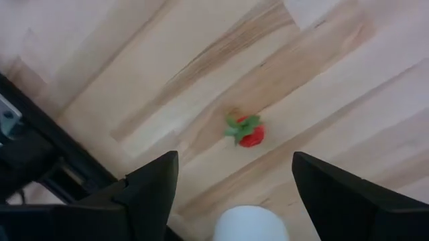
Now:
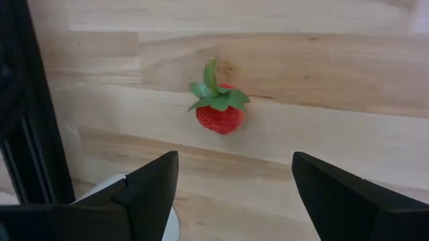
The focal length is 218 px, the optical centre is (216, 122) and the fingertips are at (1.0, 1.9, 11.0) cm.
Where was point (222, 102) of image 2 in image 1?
[248, 129]
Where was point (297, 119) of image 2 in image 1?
[291, 104]
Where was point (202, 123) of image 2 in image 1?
[247, 146]
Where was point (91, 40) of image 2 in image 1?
[150, 152]
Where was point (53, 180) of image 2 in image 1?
out of view
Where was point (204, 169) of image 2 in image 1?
[265, 169]
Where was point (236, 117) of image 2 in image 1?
[261, 129]
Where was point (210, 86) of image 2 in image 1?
[235, 126]
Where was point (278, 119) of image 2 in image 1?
[281, 112]
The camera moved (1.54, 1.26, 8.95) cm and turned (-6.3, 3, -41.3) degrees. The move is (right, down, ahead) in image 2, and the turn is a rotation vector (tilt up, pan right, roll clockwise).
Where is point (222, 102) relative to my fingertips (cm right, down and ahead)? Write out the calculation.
Same point in image 1: (248, 129)
Lens distortion: small
Corrected for the turn = (248, 129) rotated by (6.3, -3, 41.3) degrees = (233, 122)
Disparity in y = 122 - 102 = 20 px
Pixels from centre = 122 - 122 = 0 px
Depth = (focal length * move down - pixels from centre * move ahead) / disparity = (218 * 1.26 - 0 * 8.95) / 20 = (274.68 - 0) / 20 = 274.68 / 20 = 13.7 cm
Right of the camera = (x - centre x) * depth / focal length = (222 - 216) * 13.7 / 218 = 0.4 cm
Down from the camera = (y - centre y) * depth / focal length = (102 - 122) * 13.7 / 218 = -1.3 cm
From the fingertips = (right, down, depth) - fingertips = (0.4, -1.3, 13.7) - (1.0, 1.9, 11.0) = (-0.6, -3.2, 2.7) cm
If I closed now, would that point be between the fingertips? no
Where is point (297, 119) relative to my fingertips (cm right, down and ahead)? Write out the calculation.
Same point in image 1: (291, 104)
Lens distortion: small
Corrected for the turn = (291, 104) rotated by (6.3, -3, 41.3) degrees = (281, 132)
Disparity in x = 281 - 297 = -16 px
Pixels from centre = 281 - 216 = 65 px
Depth = (focal length * move right - pixels from centre * move ahead) / disparity = (218 * 1.54 - 65 * 8.95) / (-16) = (335.72 - 581.75) / (-16) = -246.03 / (-16) = 15.4 cm
Right of the camera = (x - centre x) * depth / focal length = (297 - 216) * 15.4 / 218 = 5.7 cm
Down from the camera = (y - centre y) * depth / focal length = (119 - 122) * 15.4 / 218 = -0.2 cm
From the fingertips = (right, down, depth) - fingertips = (5.7, -0.2, 15.4) - (1.0, 1.9, 11.0) = (4.7, -2.1, 4.4) cm
If I closed now, would that point be between the fingertips? no
